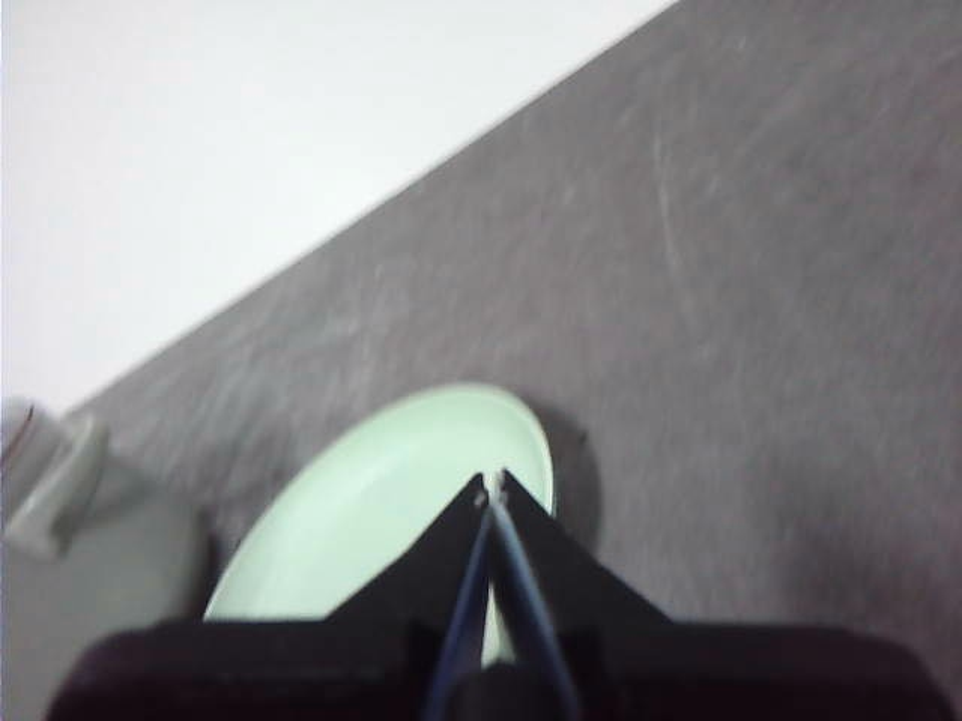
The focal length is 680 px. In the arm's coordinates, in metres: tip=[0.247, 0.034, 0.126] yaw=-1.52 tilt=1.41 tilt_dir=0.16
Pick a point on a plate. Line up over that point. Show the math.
Plate: pixel (378, 512)
Spot straight below the gripper: below the image
Error right in the image ≈ -0.138 m
Error up in the image ≈ 0.157 m
Image right, in the arm's axes = (cos(yaw), sin(yaw)) = (cos(-1.52), sin(-1.52)) = (0.051, -0.999)
Image up, in the arm's axes = (-sin(yaw), cos(yaw)) = (0.999, 0.051)
Move = error right * image right + error up * image up = -0.138 * (0.051, -0.999) + 0.157 * (0.999, 0.051) = (0.150, 0.146) m
New position = tip + move = (0.247, 0.034) + (0.150, 0.146) = (0.397, 0.180) m
Distance to move = sqrt(0.150^2 + 0.146^2) = 0.209 m
Lined up before the move (within 0.02 m)? 0.209 >= 0.02, so no
